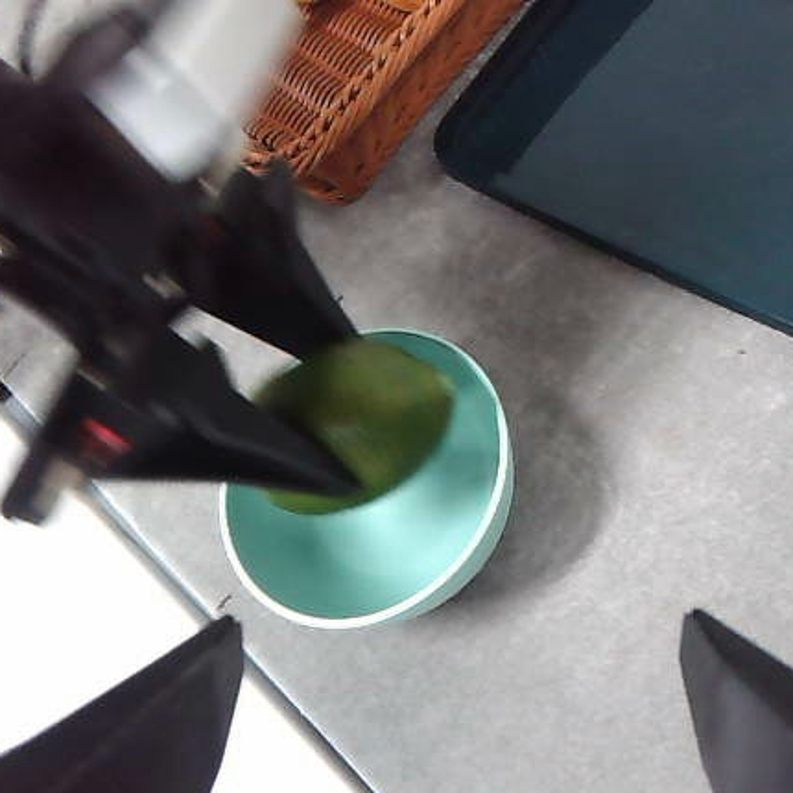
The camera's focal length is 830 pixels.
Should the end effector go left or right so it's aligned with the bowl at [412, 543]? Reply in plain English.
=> With the gripper as reference, the bowl sits to the left.
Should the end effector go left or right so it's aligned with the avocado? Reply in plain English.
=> With the gripper as reference, the avocado sits to the left.
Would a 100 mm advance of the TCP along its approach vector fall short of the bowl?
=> Yes.
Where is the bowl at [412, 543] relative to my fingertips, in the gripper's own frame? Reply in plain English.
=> The fingertips will meet the bowl at [412, 543] after a gripper-frame move of 21 mm to the left, 95 mm down and 206 mm forward.
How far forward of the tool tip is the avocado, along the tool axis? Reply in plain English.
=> The remaining forward travel before the fingers are even with the avocado is 149 mm.
